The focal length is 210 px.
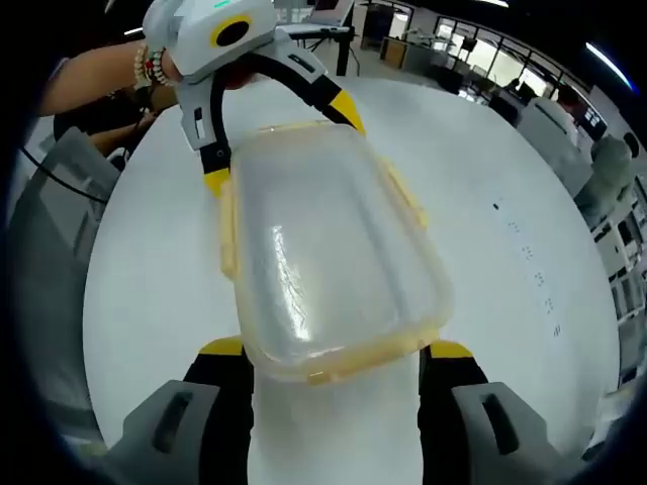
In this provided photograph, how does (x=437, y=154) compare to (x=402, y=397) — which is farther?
(x=437, y=154)

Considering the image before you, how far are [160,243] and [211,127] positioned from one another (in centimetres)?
13.5

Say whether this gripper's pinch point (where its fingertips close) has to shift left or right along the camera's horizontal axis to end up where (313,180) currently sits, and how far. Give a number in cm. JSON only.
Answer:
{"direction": "left", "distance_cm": 2.2}

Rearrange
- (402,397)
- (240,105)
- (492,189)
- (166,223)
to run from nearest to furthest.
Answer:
(402,397) < (166,223) < (492,189) < (240,105)

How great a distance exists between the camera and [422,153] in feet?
0.914

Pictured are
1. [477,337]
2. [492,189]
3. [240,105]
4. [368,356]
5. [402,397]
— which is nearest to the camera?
[368,356]

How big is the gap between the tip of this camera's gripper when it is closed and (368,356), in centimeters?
4.6

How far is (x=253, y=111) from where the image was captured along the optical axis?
31.1cm

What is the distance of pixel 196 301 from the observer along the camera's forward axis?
0.497 ft

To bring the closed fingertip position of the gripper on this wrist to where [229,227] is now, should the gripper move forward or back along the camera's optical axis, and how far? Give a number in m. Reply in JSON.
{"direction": "back", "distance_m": 0.022}

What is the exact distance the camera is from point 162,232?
0.180 meters

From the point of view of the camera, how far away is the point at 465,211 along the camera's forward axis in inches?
8.96

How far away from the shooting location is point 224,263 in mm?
96

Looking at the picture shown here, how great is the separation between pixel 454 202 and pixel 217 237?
10.59 inches

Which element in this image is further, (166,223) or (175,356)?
(166,223)

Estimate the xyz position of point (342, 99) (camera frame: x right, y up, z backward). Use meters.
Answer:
(0.009, 0.123, -0.150)

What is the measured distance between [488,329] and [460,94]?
508.7 cm

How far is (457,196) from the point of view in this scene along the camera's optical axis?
0.239 metres

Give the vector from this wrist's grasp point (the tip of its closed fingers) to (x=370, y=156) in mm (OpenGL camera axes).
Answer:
(16, 119, -13)

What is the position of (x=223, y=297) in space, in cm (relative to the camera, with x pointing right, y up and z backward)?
(-8.8, -4.2, -15.7)

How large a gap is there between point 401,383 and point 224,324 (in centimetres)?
14.5

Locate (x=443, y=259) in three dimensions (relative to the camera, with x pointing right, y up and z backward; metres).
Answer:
(0.110, -0.013, -0.191)

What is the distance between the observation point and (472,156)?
304 mm

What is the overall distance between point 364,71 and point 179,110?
3.859 metres

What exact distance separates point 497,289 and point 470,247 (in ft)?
0.191

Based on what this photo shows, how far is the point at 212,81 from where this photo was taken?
0.353 ft

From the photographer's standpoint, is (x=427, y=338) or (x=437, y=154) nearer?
(x=427, y=338)
